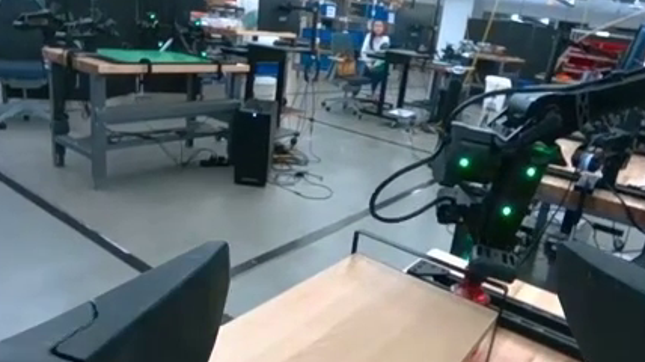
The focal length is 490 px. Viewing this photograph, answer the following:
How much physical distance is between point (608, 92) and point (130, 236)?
105.05 inches

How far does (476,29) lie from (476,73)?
0.454 metres

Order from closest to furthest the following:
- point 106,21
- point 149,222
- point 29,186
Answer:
1. point 149,222
2. point 29,186
3. point 106,21

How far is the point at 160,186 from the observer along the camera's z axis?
11.622 ft

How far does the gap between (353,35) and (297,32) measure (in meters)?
0.776

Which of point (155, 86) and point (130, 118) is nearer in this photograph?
point (130, 118)

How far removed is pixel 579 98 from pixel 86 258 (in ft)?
8.211

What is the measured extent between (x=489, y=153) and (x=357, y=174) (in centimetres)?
376.1

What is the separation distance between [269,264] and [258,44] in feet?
7.498

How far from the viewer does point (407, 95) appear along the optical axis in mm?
5643

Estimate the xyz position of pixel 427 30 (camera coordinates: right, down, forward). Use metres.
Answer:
(1.114, -1.591, 5.103)

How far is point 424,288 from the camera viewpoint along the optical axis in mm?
573

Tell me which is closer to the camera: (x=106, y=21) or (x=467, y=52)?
(x=106, y=21)

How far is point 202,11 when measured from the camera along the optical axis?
492.8 cm

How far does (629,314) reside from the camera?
0.079 metres

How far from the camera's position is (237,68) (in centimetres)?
369.4

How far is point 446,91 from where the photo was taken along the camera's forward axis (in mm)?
4903

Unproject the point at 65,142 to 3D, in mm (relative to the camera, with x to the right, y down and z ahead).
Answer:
(-1868, -281, 3665)

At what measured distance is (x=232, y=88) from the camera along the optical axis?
405.6 cm

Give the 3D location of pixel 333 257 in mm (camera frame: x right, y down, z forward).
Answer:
(68, 434, 2793)

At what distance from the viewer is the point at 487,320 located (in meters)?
0.523

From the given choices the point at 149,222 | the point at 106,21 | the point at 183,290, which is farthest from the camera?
the point at 106,21

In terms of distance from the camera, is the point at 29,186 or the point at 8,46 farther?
the point at 8,46
